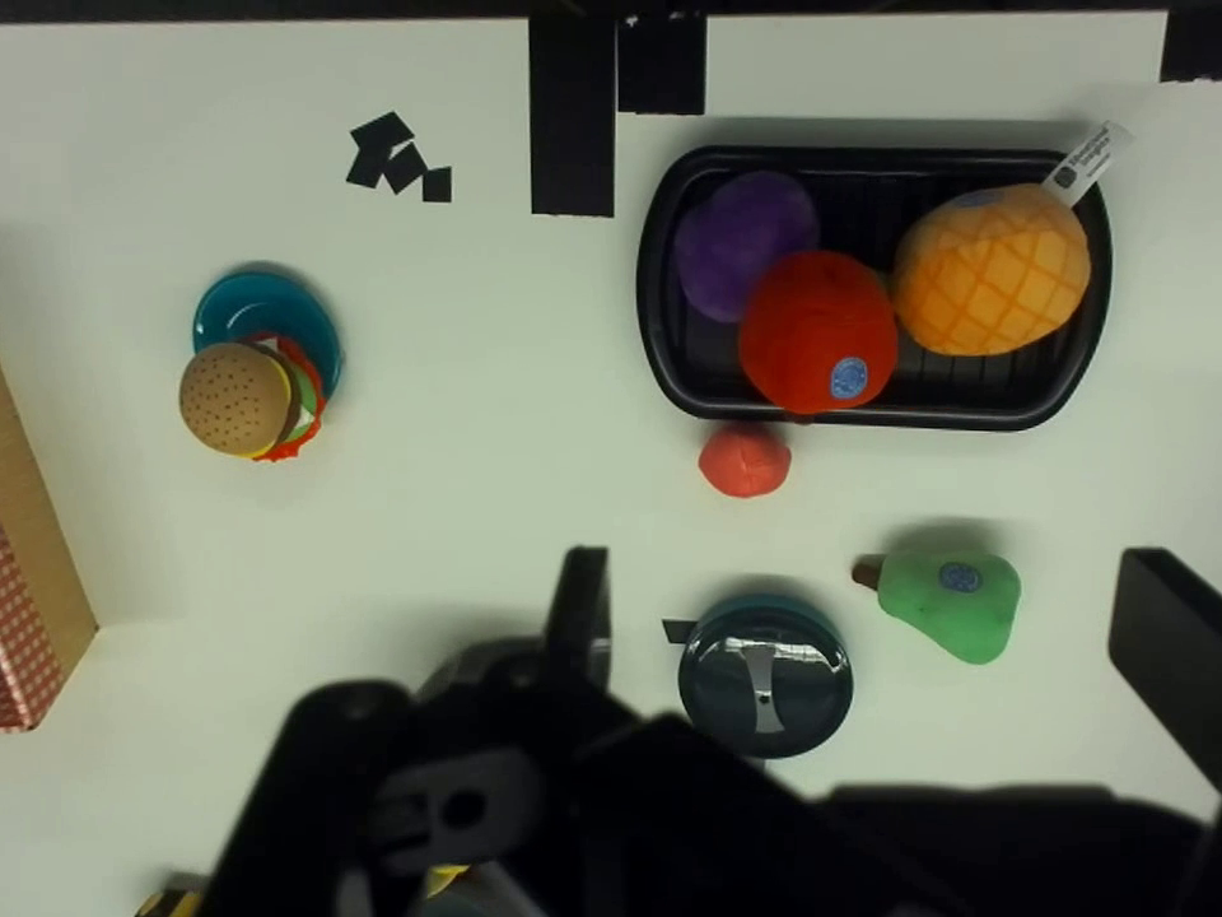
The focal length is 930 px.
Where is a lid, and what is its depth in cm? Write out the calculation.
Position in the image: (765, 673)
Edge pixels: (679, 676), (852, 676)
Apparent span = 852 - 679 = 173 px
Actual span: about 11.2 cm
Depth = focal length * actual span / apparent span = 930 * 11.2 / 173 = 60.2 cm
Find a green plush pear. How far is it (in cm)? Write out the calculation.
Position in the image: (952, 594)
Edge pixels: (895, 554), (1011, 628)
Apparent span = sqrt((1011 - 895)^2 + (628 - 554)^2) = 138 px
Actual span: about 7.8 cm
Depth = focal length * actual span / apparent span = 930 * 7.8 / 138 = 52.6 cm
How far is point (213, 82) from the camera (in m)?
0.550
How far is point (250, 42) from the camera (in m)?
0.541
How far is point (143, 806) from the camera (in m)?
0.749
